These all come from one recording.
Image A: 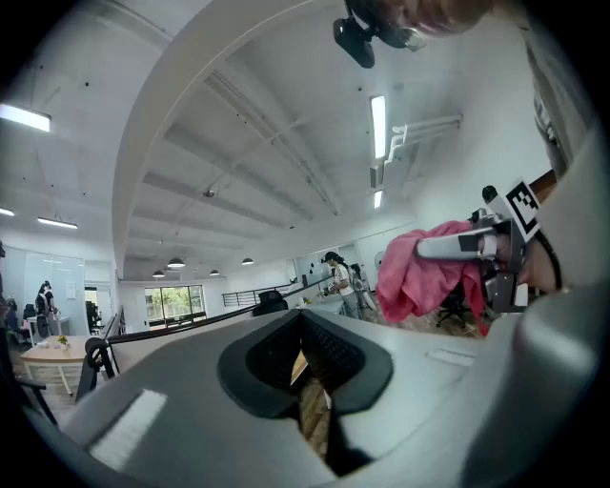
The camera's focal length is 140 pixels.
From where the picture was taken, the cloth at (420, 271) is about 0.5 ft away.
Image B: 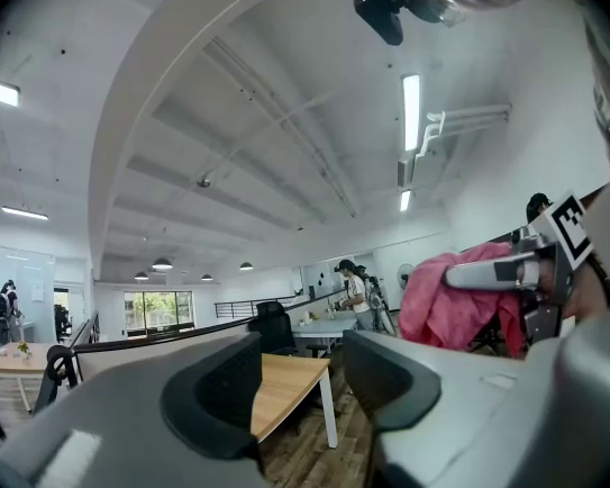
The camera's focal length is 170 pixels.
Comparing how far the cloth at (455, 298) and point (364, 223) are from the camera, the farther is point (364, 223).
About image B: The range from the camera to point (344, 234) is 19.7 ft.
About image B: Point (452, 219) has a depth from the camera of 13.9 ft.
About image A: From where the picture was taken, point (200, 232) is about 16.4 ft away.
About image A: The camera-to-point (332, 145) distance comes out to 8.3 ft.
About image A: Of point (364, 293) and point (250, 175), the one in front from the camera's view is point (364, 293).
